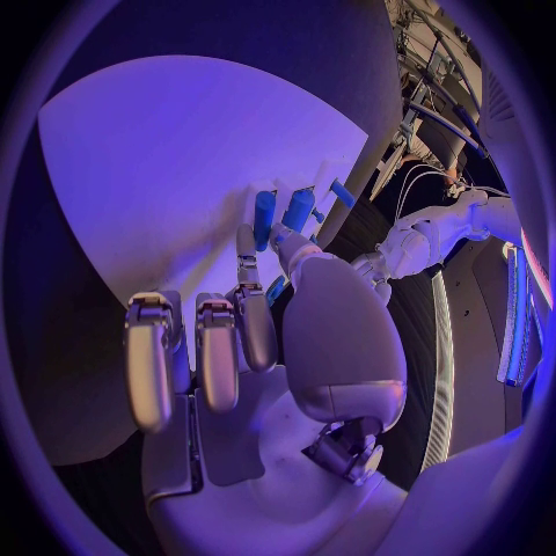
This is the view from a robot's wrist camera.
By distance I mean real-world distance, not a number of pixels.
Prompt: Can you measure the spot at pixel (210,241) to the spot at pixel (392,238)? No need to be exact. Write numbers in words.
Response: Fifteen inches

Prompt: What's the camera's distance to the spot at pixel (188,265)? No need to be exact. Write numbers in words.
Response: Four inches

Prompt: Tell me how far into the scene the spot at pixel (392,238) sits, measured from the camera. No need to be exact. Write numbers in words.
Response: Twelve inches

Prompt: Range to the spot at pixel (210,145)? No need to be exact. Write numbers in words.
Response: Three inches

